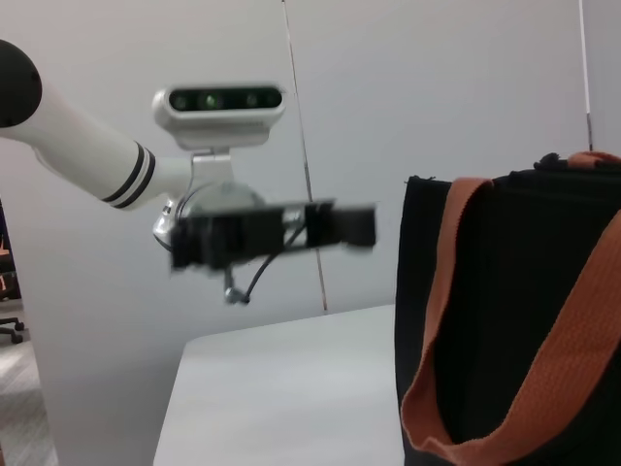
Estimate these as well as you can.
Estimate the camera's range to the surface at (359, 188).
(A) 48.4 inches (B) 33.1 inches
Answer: B
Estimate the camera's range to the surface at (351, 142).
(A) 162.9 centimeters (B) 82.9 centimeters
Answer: B
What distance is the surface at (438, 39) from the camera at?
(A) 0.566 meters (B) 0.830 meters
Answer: B
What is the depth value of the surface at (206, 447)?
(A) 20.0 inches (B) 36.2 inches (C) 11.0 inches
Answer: A
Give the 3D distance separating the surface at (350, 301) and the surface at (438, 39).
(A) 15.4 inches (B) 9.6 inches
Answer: A
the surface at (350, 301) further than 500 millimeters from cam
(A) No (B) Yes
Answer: B
